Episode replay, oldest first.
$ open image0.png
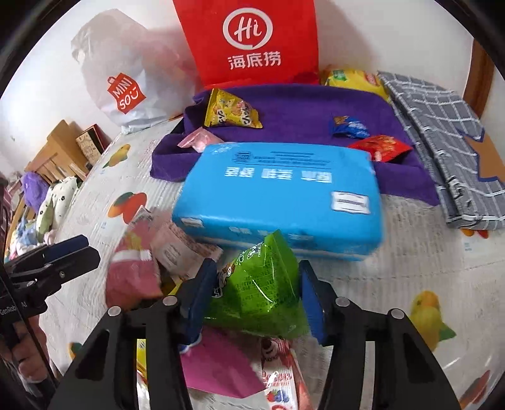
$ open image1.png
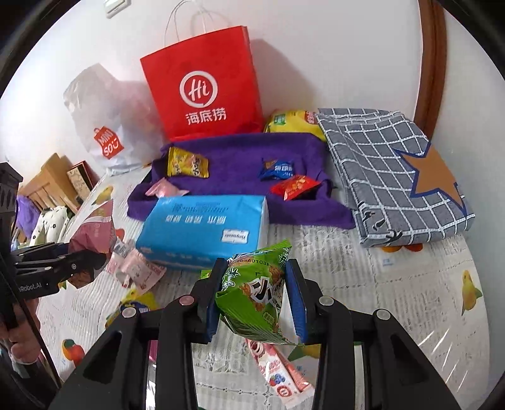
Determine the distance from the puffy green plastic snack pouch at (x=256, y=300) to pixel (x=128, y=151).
~48.4 cm
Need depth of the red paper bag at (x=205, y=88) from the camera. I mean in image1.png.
~31.8 cm
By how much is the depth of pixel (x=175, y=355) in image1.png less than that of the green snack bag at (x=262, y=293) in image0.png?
4.6 cm
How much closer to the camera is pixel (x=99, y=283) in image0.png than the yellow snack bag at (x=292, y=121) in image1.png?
21.7 cm
